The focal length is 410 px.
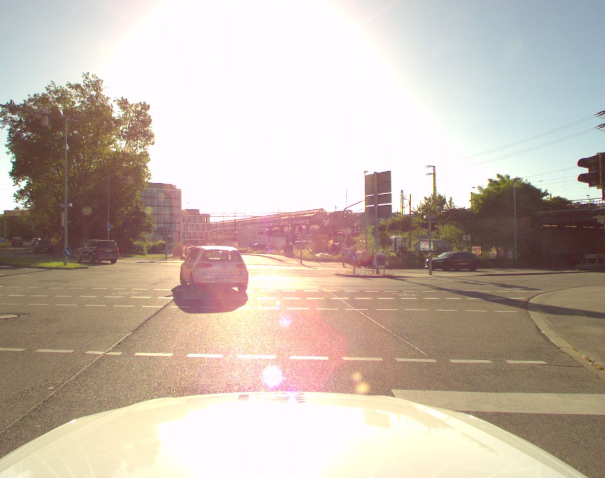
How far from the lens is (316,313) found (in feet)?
29.3

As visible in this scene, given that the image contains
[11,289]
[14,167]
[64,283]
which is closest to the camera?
[11,289]

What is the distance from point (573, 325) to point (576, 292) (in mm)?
7476

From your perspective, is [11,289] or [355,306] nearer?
[355,306]

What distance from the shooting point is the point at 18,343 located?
5782 millimetres

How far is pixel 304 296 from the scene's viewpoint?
1181 centimetres

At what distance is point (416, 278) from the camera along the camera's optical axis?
21280 mm

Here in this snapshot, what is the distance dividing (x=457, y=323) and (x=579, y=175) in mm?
3418

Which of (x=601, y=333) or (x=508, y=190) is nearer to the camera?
(x=601, y=333)

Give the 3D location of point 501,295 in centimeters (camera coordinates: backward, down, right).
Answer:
(-1347, 175, 615)

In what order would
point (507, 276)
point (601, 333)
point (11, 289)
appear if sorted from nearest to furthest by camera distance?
point (601, 333) → point (11, 289) → point (507, 276)

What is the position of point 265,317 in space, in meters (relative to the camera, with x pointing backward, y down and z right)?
(-8.32, 1.58, -0.79)

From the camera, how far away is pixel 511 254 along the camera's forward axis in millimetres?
42619

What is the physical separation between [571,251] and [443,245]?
58.1ft

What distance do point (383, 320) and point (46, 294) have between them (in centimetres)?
947

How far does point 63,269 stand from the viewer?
2171 cm

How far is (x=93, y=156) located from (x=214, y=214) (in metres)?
15.9

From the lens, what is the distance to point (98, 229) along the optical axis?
158 feet

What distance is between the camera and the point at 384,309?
9667mm

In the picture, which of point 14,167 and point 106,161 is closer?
point 14,167

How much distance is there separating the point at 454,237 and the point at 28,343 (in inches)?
1907

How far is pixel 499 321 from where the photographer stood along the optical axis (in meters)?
8.50

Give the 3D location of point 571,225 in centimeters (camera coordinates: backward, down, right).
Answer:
(-4793, -141, 2926)
